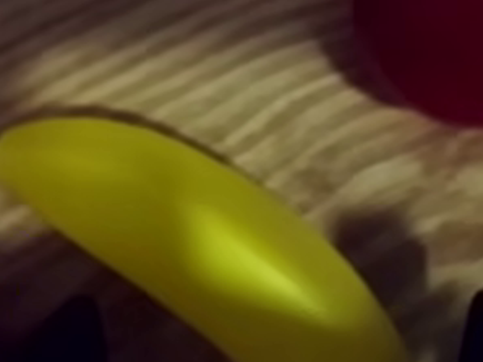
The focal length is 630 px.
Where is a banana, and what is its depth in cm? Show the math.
Location: (217, 268)
Endpoints: (191, 325), (296, 215)
Apparent span = sqrt((296 - 191)^2 + (325 - 215)^2) = 152 px
True span ≈ 3.1 cm
Depth = focal length * true span / apparent span = 630 * 3.1 / 152 = 12.8 cm
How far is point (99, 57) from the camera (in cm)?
14.0
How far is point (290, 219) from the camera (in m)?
0.124
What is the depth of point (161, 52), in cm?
14.3
